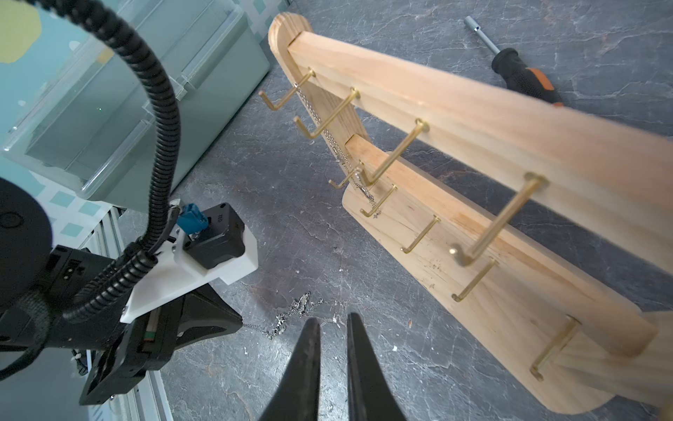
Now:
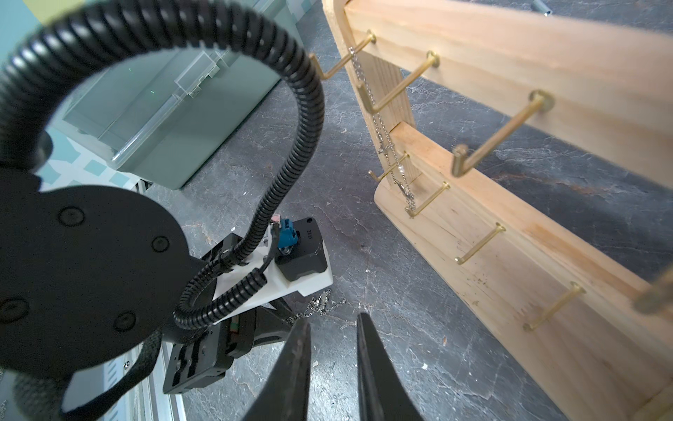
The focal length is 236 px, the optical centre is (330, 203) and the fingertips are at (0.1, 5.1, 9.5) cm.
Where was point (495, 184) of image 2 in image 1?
[430, 182]
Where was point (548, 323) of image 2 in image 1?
[488, 294]
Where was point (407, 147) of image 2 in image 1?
[360, 156]
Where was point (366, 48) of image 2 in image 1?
[310, 80]
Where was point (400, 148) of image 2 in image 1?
[356, 157]
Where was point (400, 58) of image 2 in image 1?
[335, 89]
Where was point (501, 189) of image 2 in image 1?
[435, 186]
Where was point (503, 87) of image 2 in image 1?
[400, 115]
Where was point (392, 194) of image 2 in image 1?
[357, 197]
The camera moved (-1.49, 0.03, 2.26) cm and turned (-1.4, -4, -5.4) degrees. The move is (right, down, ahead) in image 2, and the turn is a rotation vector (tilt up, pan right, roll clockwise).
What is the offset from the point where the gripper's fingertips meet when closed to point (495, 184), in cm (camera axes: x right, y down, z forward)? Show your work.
Match in image 1: (430, 182)
Lens distortion: small
With the camera's turn undone = (430, 182) rotated by (1.4, 4, 5.4) degrees = (452, 186)
Shift in x = 452 - 495 = -43 px
Pixels from centre = 452 - 330 = 122 px
Depth = (focal length * move right - pixels from centre * move ahead) / shift = (236 * (-1.49) - 122 * 2.26) / (-43) = (-351.64 - 275.72) / (-43) = -627.36 / (-43) = 14.6 cm
Right of the camera = (x - centre x) * depth / focal length = (495 - 330) * 14.6 / 236 = 10.2 cm
Down from the camera = (y - centre y) * depth / focal length = (184 - 203) * 14.6 / 236 = -1.2 cm
Offset = (right, down, depth) - fingertips = (10.2, -1.2, 14.6) - (0.1, 5.1, 9.5) = (10.1, -6.3, 5.1) cm
If I closed now, would that point be between the fingertips? no
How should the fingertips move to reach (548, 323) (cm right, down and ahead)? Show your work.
Match in image 1: (488, 294)
Lens distortion: small
With the camera's turn undone = (488, 294) rotated by (1.4, 4, 5.4) degrees = (502, 308)
Shift in x = 502 - 548 = -46 px
Pixels from centre = 502 - 330 = 172 px
Depth = (focal length * move right - pixels from centre * move ahead) / shift = (236 * (-1.49) - 172 * 2.26) / (-46) = (-351.64 - 388.72) / (-46) = -740.36 / (-46) = 16.1 cm
Right of the camera ≈ 14.9 cm
Down from the camera ≈ 7.6 cm
Offset = (right, down, depth) - fingertips = (14.9, 7.6, 16.1) - (0.1, 5.1, 9.5) = (14.8, 2.5, 6.6) cm
If I closed now, would that point be between the fingertips? no
